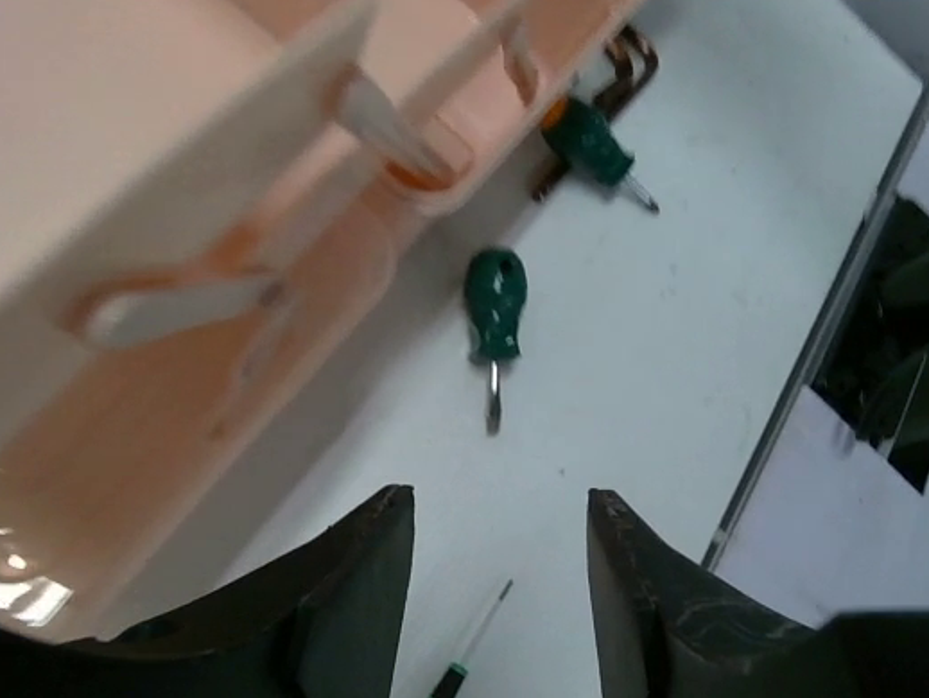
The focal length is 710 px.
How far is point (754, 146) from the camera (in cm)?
50.1
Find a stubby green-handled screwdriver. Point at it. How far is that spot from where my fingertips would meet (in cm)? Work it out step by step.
Where the fingertips would meet: pixel (497, 504), depth ≈ 14.9 cm
Stubby green-handled screwdriver: pixel (494, 282), depth ≈ 36.5 cm
Forward = object depth - fingertip depth = 36.5 - 14.9 = 21.6 cm
Right of the fingertips ≈ -0.9 cm
Down from the fingertips ≈ -9.0 cm
Total distance = √(forward² + right² + down²) = √(21.6² + (-0.9)² + (-9.0)²) = 23.4 cm
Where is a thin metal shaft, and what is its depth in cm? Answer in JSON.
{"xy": [494, 365], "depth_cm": 38.2}
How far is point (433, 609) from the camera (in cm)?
34.6
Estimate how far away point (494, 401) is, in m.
0.377
